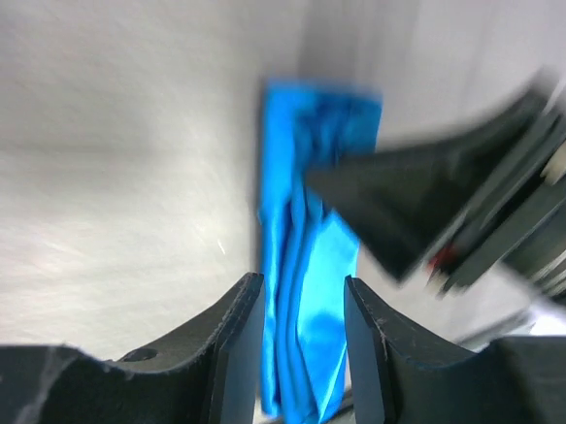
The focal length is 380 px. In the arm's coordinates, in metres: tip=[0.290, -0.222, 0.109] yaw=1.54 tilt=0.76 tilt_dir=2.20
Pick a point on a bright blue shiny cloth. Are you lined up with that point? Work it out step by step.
Bright blue shiny cloth: at (314, 123)
Where the gripper would land if lowered straight down: (202, 209)
Offset right in the picture ≈ 0.064 m
Offset up in the picture ≈ 0.045 m
Picture right, in the arm's axes = (cos(yaw), sin(yaw)) = (cos(1.54), sin(1.54)) = (0.031, 1.000)
Picture up, in the arm's axes = (-sin(yaw), cos(yaw)) = (-1.000, 0.031)
Move = offset right * picture right + offset up * picture up = 0.064 * (0.031, 1.000) + 0.045 * (-1.000, 0.031) = (-0.043, 0.065) m
Target = tip + move = (0.290, -0.222) + (-0.043, 0.065) = (0.247, -0.157) m
Distance to move = sqrt((-0.043)^2 + 0.065^2) = 0.078 m
Lined up (within 0.02 m)? 0.078 >= 0.02, so no
